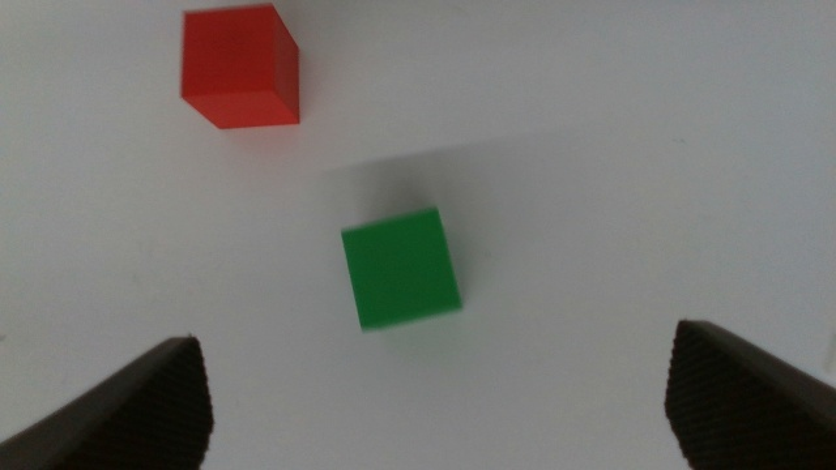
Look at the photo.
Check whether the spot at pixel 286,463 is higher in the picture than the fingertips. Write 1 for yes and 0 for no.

0.

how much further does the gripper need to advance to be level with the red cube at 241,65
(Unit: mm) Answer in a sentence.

Along the tool axis, the red cube at 241,65 sits beyond the tool tip by 222 millimeters.

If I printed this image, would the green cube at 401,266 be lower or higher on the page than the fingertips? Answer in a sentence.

In the image, the green cube at 401,266 appears higher than the fingertips.

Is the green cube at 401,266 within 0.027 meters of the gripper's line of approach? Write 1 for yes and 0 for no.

0

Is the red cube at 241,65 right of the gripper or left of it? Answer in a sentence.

The lateral correction needed for the red cube at 241,65 is to the left.

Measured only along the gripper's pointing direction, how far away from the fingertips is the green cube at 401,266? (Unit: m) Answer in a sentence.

The fingertips would draw level with the green cube at 401,266 after a forward move of 0.157 meters.

